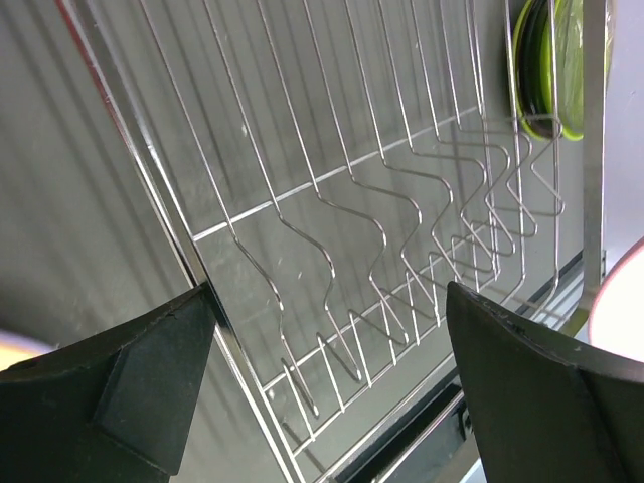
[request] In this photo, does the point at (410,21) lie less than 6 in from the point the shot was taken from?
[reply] No
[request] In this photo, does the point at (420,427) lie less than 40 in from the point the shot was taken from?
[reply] Yes
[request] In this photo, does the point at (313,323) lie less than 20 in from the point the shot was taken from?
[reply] Yes
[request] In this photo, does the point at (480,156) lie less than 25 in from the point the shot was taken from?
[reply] Yes
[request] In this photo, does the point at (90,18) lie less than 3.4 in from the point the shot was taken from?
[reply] No
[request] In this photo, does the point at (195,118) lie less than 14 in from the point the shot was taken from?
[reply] Yes
